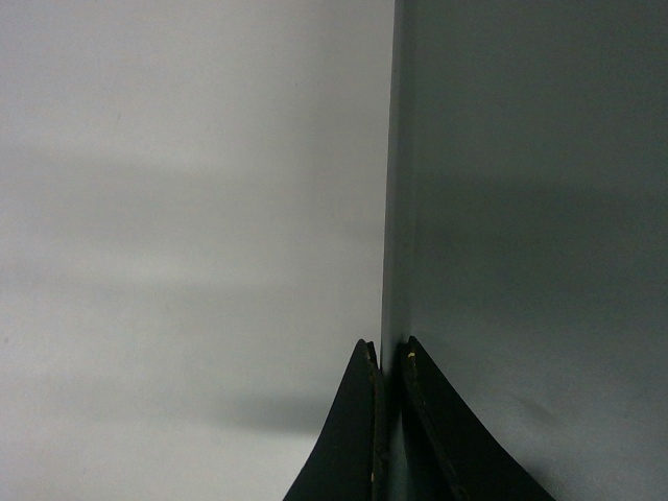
Question: Checking: how far is the spot at (195,344) from the spot at (240,253)? Use m.
Answer: 0.04 m

Question: Does the spot at (239,156) appear deeper in the image than the spot at (507,77)?
Answer: yes

Question: Calculate the distance from the spot at (116,263) to the spot at (507,77). Use m.
Answer: 0.16 m

Question: Depth comparison between the spot at (190,253) and the spot at (626,473): which is farther?
Answer: the spot at (190,253)

Question: The spot at (240,253) is how far from the camera? Use m.
Answer: 0.18 m

Question: What's the depth of the spot at (116,263) in this frame? Use m.
Answer: 0.18 m

Question: Range to the spot at (195,344)? Use m.
Answer: 0.17 m

